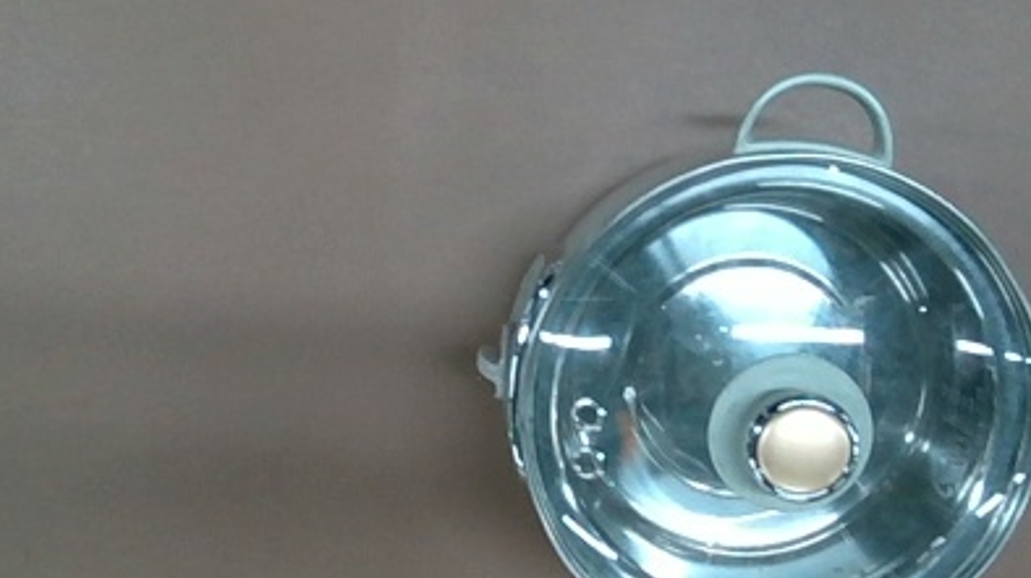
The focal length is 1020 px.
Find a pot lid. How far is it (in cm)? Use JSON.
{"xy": [781, 380], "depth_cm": 42.4}
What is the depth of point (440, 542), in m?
0.614
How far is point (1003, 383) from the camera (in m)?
0.469
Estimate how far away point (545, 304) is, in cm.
46.6
